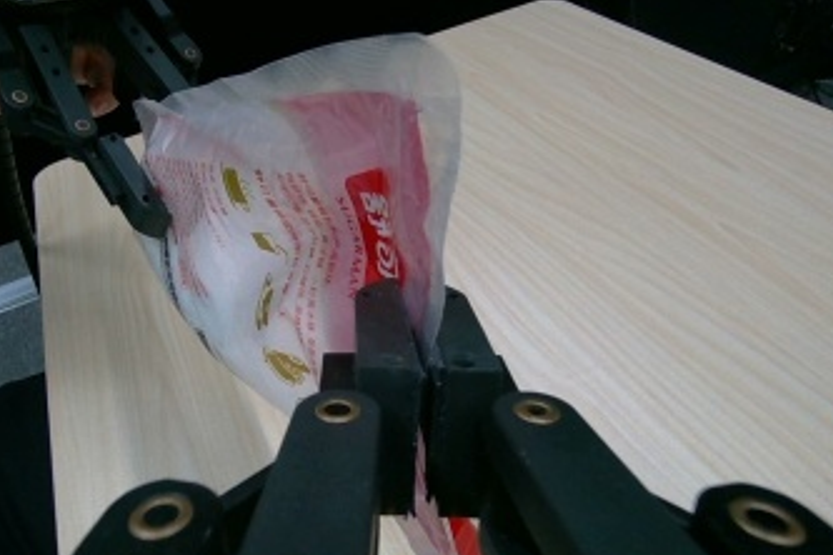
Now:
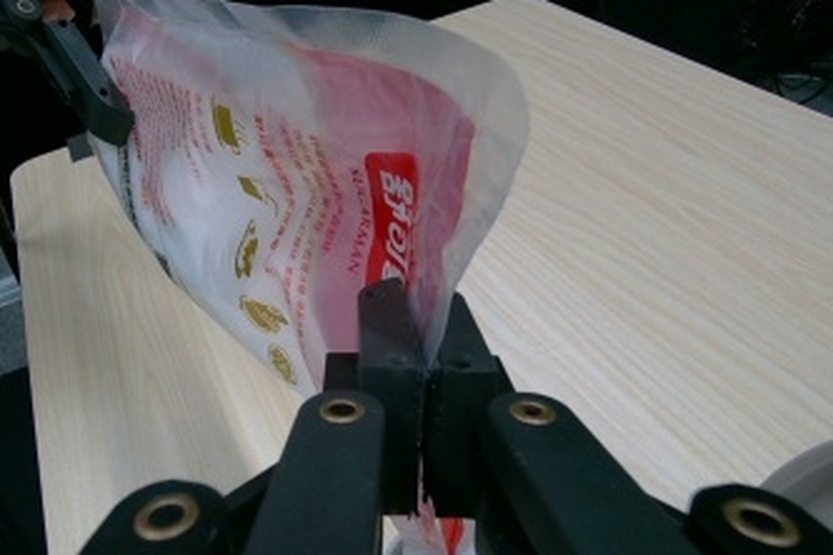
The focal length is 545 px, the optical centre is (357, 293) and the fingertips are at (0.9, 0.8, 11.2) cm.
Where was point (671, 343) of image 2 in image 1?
[709, 371]
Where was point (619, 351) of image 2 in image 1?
[652, 377]
